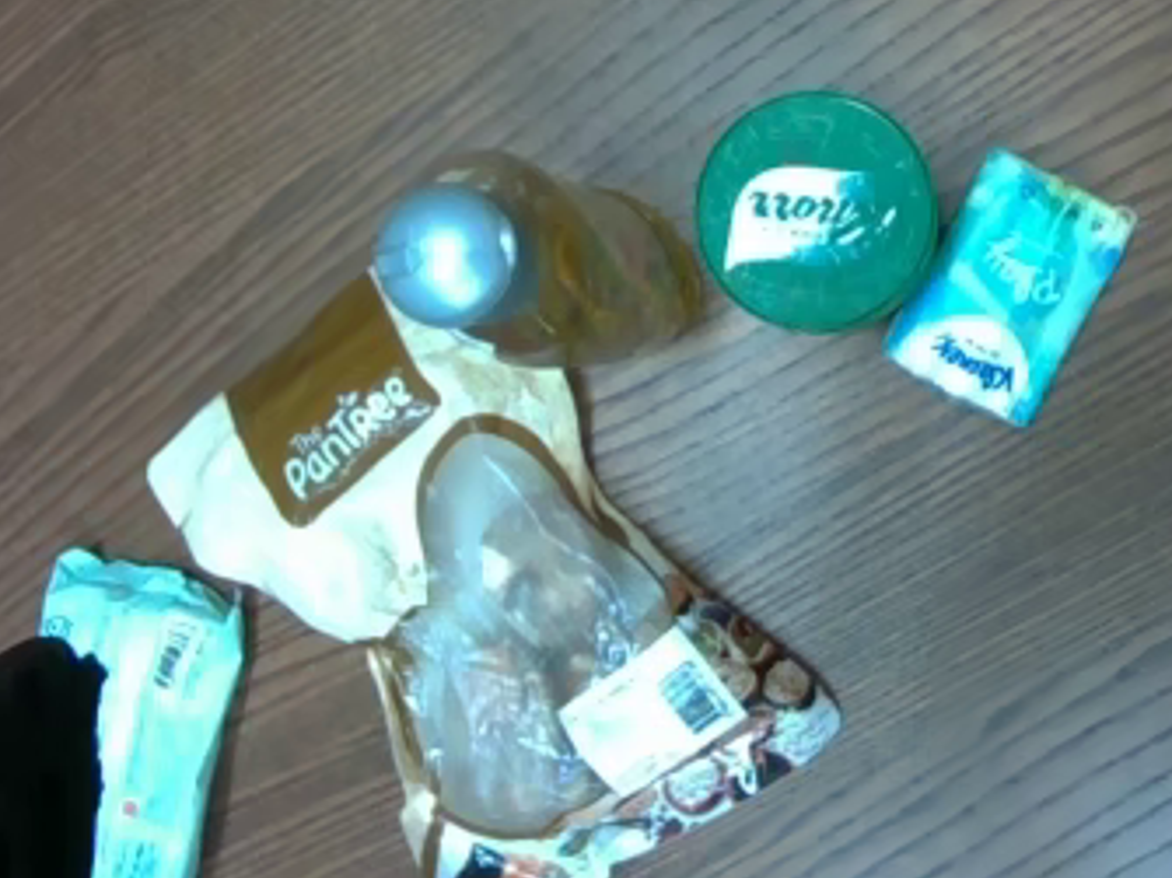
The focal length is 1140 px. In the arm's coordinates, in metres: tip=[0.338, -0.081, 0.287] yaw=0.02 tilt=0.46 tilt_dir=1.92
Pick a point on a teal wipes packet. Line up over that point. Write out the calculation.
Teal wipes packet: pixel (981, 334)
Where the gripper would land: (838, 397)
Gap right in the picture ≈ 0.044 m
Gap up in the picture ≈ 0.023 m
Picture right, in the arm's axes = (cos(yaw), sin(yaw)) = (cos(0.02), sin(0.02)) = (1.000, 0.020)
Picture up, in the arm's axes = (-sin(yaw), cos(yaw)) = (-0.020, 1.000)
Move = gap right × picture right + gap up × picture up = 0.044 × (1.000, 0.020) + 0.023 × (-0.020, 1.000) = (0.044, 0.024) m
New position = tip + move = (0.338, -0.081) + (0.044, 0.024) = (0.382, -0.057) m
Distance to move = √(0.044² + 0.024²) = 0.050 m
Already lined up (within 0.02 m)? 0.050 ≥ 0.02, so no
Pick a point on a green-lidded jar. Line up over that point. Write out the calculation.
Green-lidded jar: pixel (820, 211)
Where the gripper would land: (838, 397)
Gap right in the picture ≈ -0.002 m
Gap up in the picture ≈ 0.056 m
Picture right, in the arm's axes = (cos(yaw), sin(yaw)) = (cos(0.02), sin(0.02)) = (1.000, 0.020)
Picture up, in the arm's axes = (-sin(yaw), cos(yaw)) = (-0.020, 1.000)
Move = gap right × picture right + gap up × picture up = -0.002 × (1.000, 0.020) + 0.056 × (-0.020, 1.000) = (-0.003, 0.056) m
New position = tip + move = (0.338, -0.081) + (-0.003, 0.056) = (0.335, -0.025) m
Distance to move = √((-0.003)² + 0.056²) = 0.056 m
Already lined up (within 0.02 m)? 0.056 ≥ 0.02, so no
